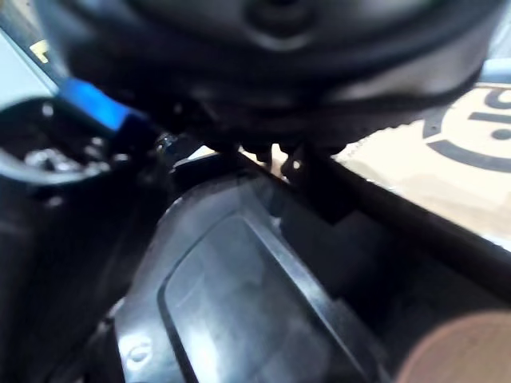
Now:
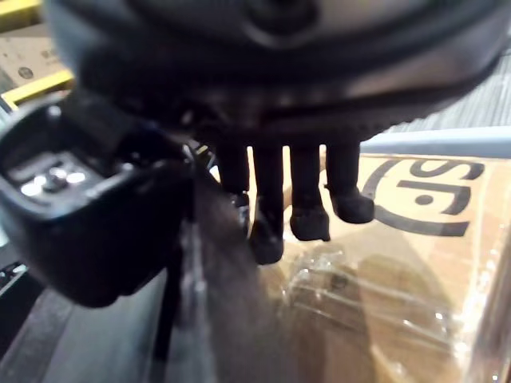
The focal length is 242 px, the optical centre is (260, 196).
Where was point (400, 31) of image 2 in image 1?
on the gripper
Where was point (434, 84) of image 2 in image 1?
on the gripper
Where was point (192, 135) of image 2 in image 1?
on the gripper
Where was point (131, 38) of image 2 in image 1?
on the gripper
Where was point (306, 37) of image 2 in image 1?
on the gripper
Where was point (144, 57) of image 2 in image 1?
on the gripper
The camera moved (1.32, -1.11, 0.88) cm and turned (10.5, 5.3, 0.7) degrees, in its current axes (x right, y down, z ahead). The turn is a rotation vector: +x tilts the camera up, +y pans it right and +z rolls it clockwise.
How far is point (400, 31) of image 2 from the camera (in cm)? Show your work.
Match in image 1: it moves with the camera, so can't triangulate
Depth by eye ≈ 4.2 cm
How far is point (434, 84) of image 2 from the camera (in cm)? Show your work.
Match in image 1: it moves with the camera, so can't triangulate
Depth by eye ≈ 5.2 cm
